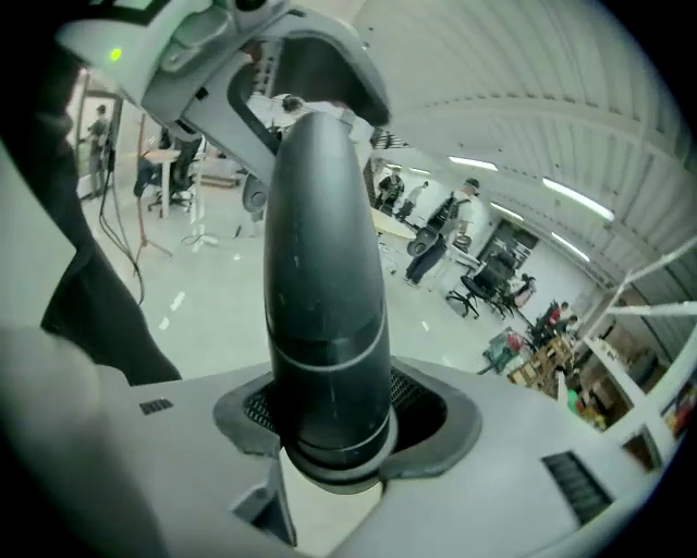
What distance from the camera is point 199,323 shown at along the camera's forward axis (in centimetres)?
81.8

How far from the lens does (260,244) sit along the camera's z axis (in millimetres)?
1783

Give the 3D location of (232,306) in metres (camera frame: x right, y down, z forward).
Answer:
(-0.789, 0.214, 1.025)

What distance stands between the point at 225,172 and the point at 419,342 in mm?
5155

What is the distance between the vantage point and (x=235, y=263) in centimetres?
138.3

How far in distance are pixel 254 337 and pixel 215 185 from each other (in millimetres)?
4006

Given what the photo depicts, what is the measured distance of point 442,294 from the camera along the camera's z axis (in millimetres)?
2626

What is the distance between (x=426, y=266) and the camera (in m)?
2.43

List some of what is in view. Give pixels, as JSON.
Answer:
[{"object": "tube", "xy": [322, 273]}]

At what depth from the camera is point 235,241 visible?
5.406 ft

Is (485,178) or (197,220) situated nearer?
(197,220)

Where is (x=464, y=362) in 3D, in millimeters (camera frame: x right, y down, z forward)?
(1252, 900, 1394)

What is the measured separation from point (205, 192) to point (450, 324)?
4.79 metres

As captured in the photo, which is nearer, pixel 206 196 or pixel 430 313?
pixel 430 313

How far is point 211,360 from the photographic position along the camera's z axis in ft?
2.29

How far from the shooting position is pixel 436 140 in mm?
3143

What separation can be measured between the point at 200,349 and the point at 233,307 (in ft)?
1.20

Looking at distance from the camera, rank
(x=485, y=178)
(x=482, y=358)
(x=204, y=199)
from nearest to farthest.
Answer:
1. (x=482, y=358)
2. (x=204, y=199)
3. (x=485, y=178)
